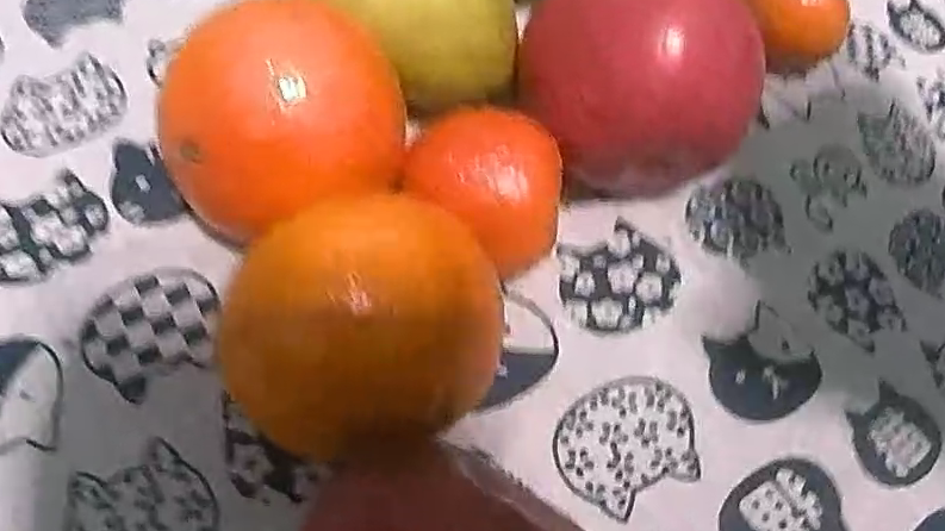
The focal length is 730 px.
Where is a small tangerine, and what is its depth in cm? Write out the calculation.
Position in the image: (484, 172)
Endpoints: (431, 122), (557, 233)
Apparent span = √((557 − 431)² + (233 − 122)²) = 168 px
Physical span ≈ 4.3 cm
Distance = focal length × physical span / apparent span = 730 × 4.3 / 168 = 18.7 cm
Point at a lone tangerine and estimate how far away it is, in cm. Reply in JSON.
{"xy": [791, 2], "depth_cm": 21.5}
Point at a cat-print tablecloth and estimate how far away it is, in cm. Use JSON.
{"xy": [756, 398], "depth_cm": 19.5}
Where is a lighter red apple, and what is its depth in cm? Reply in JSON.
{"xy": [638, 75], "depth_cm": 17.2}
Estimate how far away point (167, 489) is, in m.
0.18
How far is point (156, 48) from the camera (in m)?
0.22
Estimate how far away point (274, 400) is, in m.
0.15
